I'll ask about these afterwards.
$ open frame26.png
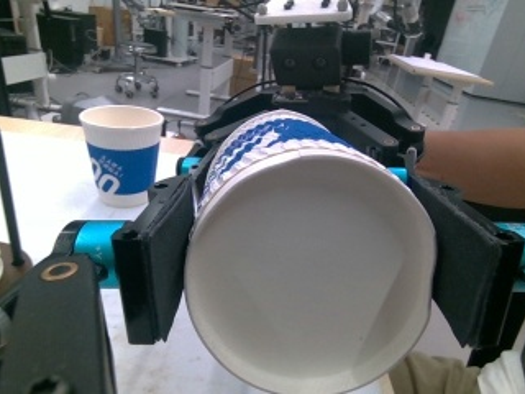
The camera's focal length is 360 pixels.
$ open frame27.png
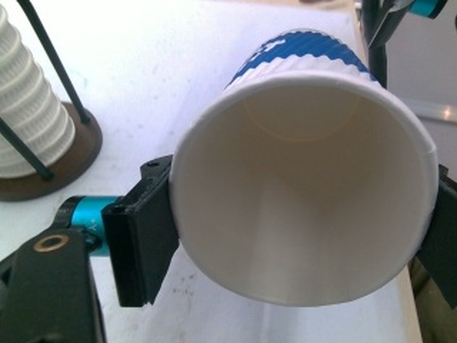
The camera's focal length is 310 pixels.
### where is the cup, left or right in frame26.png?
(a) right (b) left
b

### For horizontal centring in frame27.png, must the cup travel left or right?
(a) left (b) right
a

